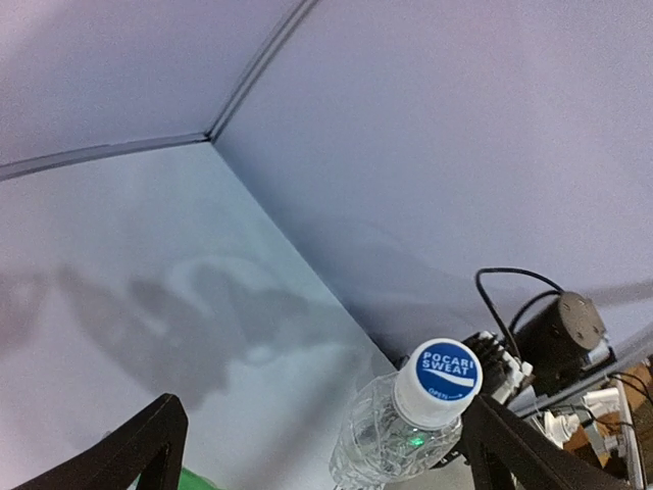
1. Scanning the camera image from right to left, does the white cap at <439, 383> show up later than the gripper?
no
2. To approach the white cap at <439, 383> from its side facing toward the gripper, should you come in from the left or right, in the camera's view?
left
